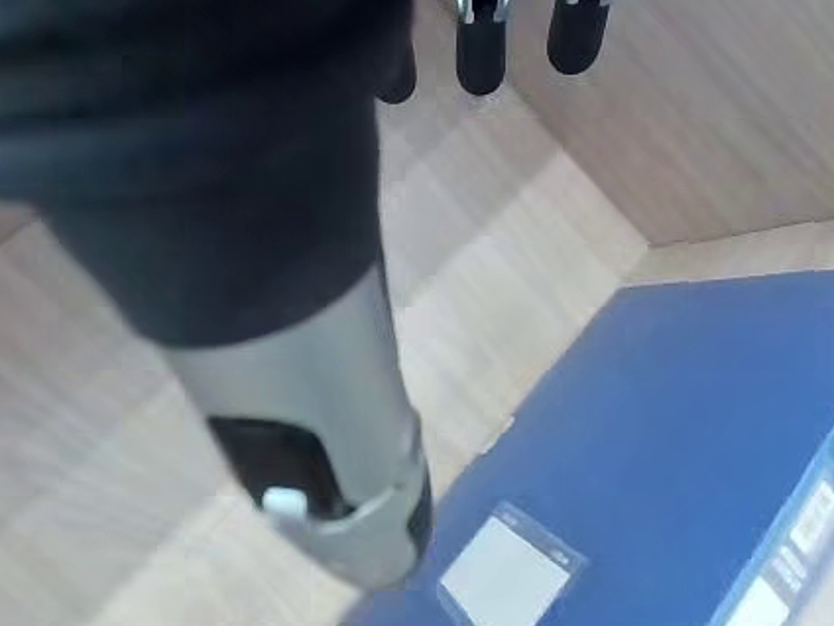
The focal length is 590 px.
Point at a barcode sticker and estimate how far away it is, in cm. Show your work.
Position in the image: (819, 516)
Endpoints: (801, 551), (833, 486)
Span in the image = sqrt((833 - 801)**2 + (551 - 486)**2) = 72 px
Real span ~ 2.6 cm
Distance = focal length * real span / span in the image = 590 * 2.6 / 72 = 21.3 cm
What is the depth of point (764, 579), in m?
0.20
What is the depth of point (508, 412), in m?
0.48
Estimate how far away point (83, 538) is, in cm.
40.0
